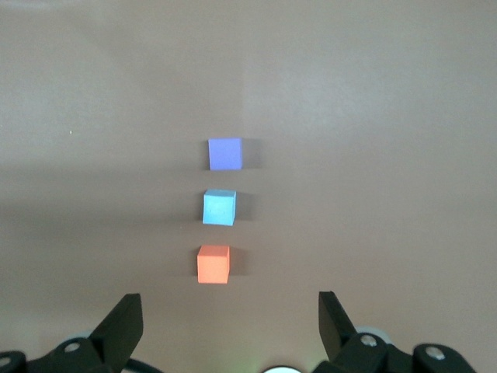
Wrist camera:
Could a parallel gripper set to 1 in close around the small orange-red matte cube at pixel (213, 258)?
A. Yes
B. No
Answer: B. No
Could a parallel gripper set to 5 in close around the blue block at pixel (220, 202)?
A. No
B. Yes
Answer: B. Yes
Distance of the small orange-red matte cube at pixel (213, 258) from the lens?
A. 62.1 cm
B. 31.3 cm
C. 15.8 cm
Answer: A. 62.1 cm
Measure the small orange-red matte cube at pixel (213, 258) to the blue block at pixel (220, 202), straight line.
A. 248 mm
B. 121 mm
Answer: B. 121 mm
